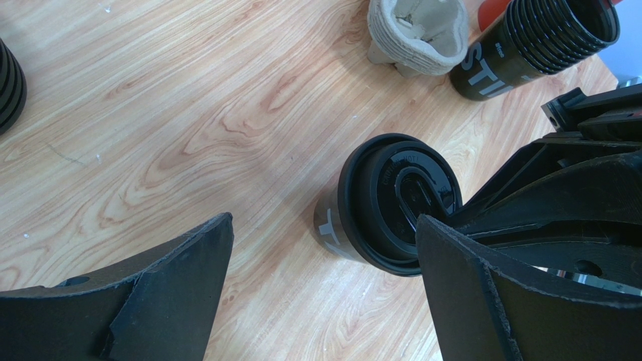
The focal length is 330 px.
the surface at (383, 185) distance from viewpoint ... 8 in
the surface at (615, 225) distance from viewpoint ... 5 in
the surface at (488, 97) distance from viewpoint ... 15 in
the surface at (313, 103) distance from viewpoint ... 13 in
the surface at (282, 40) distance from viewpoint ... 13 in
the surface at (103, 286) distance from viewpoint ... 3 in
